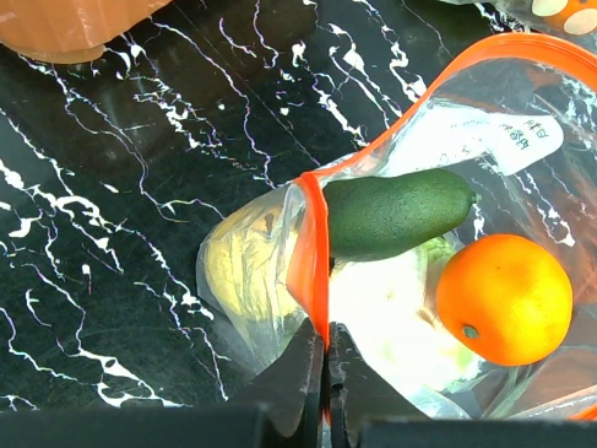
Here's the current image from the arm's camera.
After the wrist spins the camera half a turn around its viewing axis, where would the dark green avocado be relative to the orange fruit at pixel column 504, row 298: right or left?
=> right
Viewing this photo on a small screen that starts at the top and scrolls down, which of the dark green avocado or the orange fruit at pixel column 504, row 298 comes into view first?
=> the dark green avocado
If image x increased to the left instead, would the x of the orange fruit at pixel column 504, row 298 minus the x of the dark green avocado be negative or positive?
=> negative
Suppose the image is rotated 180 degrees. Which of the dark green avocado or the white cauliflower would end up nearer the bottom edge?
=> the dark green avocado
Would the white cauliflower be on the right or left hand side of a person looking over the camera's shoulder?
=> right
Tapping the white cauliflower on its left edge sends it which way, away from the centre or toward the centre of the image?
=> away from the centre
